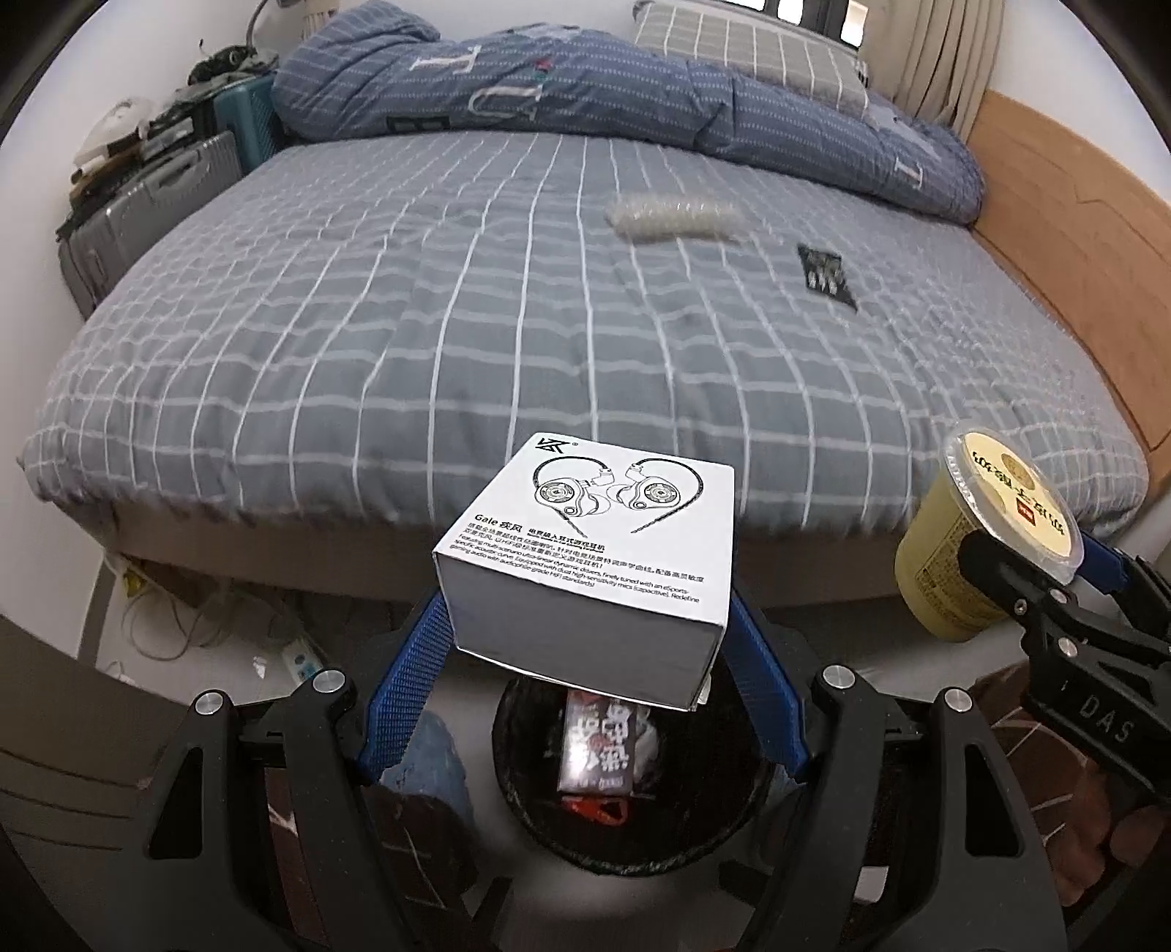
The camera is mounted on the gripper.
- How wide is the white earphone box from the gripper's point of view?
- Around 69 mm
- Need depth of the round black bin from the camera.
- Around 392 mm
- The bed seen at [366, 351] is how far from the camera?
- Around 269 mm
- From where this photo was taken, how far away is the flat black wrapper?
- Around 404 mm
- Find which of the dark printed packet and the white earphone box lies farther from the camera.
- The dark printed packet
